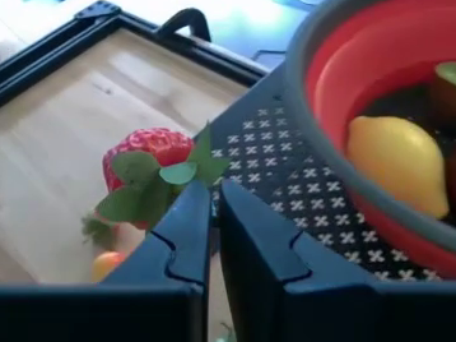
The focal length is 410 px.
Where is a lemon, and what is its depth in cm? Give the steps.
Location: (392, 151)
Opposite edges: (352, 121), (445, 190)
Size in pixels = sqrt((445 - 352)**2 + (190 - 121)**2) = 116 px
Actual size ~ 5.5 cm
Depth = focal length * actual size / size in pixels = 410 * 5.5 / 116 = 19.4 cm
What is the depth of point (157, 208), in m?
0.124
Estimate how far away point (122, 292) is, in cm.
3.5
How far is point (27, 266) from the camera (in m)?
0.404
